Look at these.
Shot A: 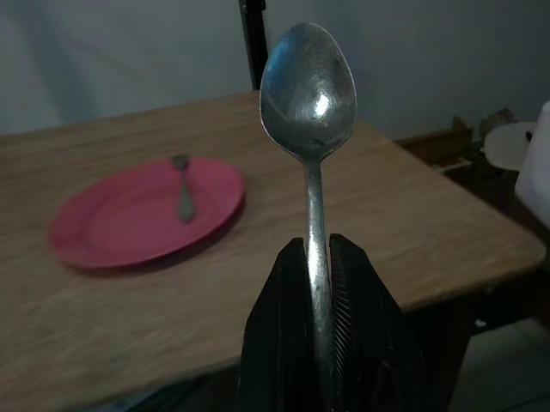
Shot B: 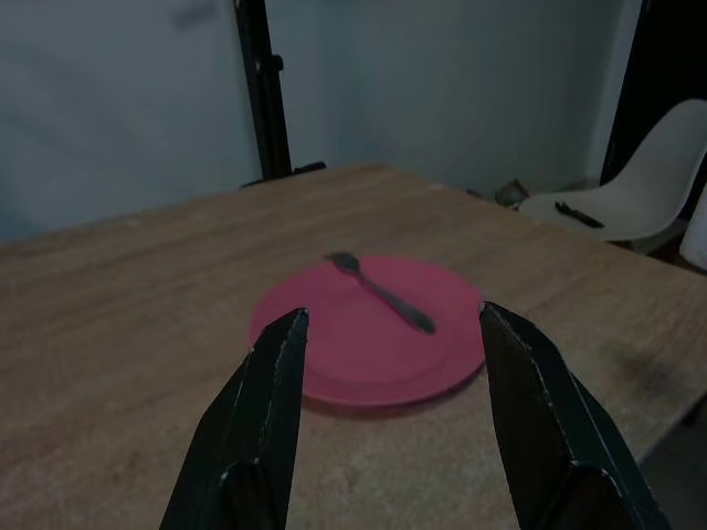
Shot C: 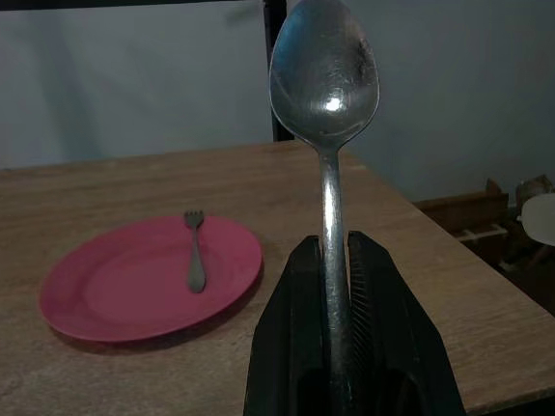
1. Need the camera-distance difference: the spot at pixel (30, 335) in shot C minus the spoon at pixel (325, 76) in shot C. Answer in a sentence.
The gap is 19.1cm.
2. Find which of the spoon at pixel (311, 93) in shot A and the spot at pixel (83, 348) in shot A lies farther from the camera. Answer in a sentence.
The spot at pixel (83, 348) in shot A sits farther back.
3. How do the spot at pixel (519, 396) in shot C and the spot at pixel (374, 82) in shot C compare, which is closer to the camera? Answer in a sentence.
Pretty sure it's the spot at pixel (374, 82) in shot C.
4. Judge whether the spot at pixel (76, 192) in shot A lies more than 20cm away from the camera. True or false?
True.
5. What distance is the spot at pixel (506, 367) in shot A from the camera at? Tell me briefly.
84.8cm or so.
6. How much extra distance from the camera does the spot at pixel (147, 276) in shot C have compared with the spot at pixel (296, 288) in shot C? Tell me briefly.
Around 29.4cm, I think.
